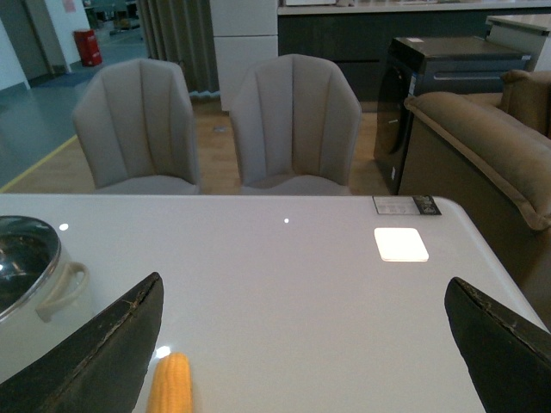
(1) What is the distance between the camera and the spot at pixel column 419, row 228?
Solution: ~27.9 in
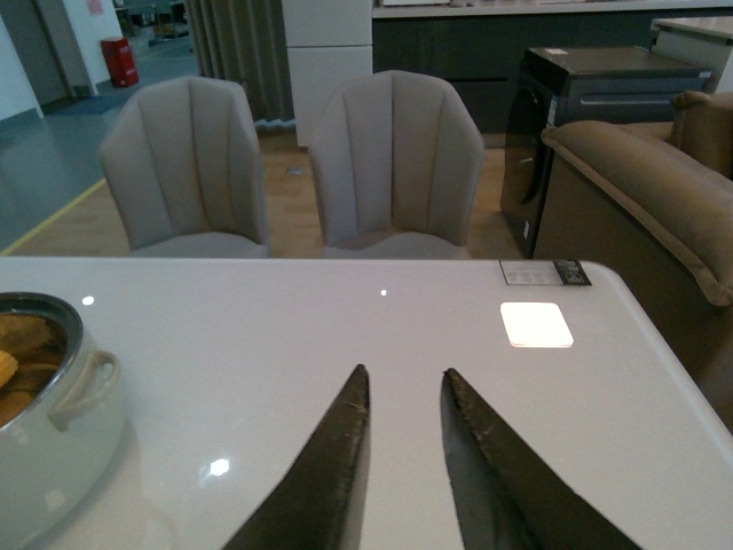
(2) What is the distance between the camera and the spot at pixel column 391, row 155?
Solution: ~51.5 in
